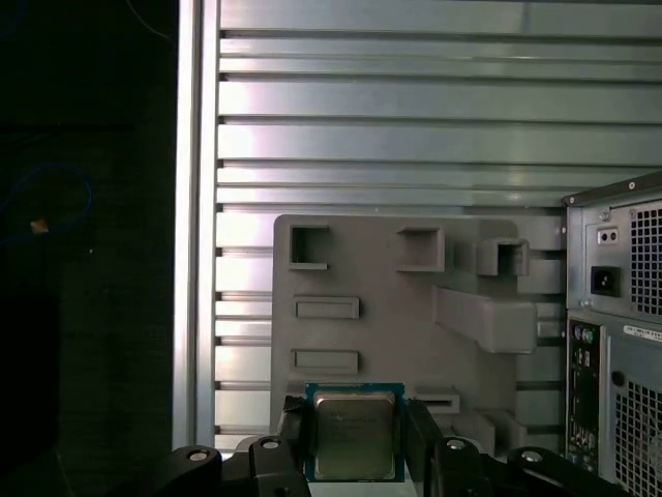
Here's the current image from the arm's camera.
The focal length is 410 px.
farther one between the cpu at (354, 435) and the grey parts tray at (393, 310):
The grey parts tray.
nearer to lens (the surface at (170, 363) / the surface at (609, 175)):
The surface at (609, 175).
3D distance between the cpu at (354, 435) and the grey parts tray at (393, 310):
219 mm.
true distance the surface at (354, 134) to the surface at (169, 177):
999 mm.
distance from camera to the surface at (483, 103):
374 mm.
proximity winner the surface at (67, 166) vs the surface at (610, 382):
The surface at (610, 382).
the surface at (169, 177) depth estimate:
1224 mm.
